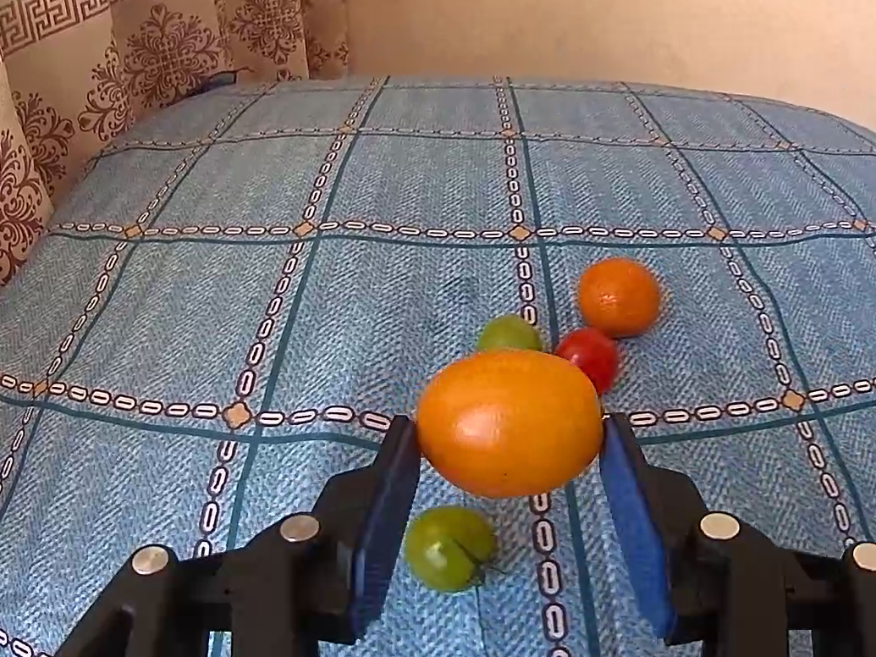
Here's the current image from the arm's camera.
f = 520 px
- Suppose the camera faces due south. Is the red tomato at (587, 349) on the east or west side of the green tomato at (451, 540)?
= west
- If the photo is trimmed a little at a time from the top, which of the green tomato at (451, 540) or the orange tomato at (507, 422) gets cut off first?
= the orange tomato
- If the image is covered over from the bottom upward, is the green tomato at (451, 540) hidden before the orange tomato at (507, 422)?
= yes
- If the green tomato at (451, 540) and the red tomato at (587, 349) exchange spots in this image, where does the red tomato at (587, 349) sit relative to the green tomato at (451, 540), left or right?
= left
